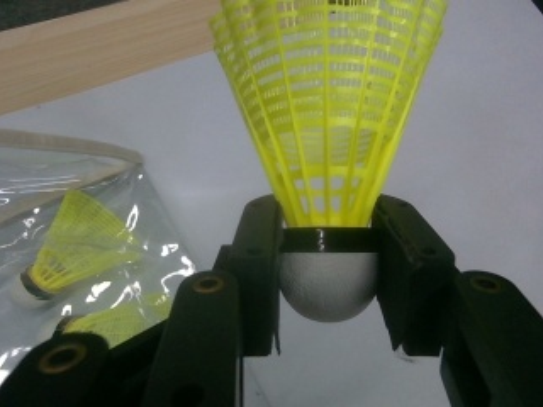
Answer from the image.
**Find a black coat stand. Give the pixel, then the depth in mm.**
There isn't a black coat stand in this view.

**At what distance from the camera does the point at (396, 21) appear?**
67mm

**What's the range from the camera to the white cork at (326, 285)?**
81mm

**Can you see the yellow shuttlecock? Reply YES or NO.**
YES

